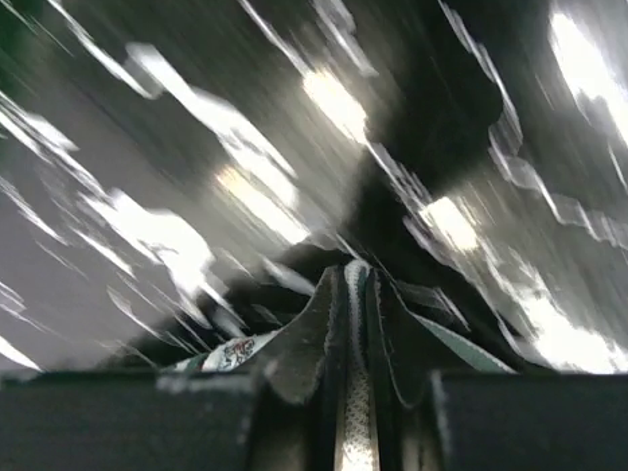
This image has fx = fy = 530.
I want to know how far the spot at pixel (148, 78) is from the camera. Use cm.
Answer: 14 centimeters
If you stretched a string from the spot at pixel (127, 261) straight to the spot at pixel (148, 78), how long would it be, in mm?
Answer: 75 millimeters
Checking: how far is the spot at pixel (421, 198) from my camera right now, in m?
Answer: 0.14 meters
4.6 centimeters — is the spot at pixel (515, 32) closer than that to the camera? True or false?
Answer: false
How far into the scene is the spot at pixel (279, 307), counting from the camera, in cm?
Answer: 19 centimeters
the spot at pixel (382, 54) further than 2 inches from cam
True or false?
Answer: true
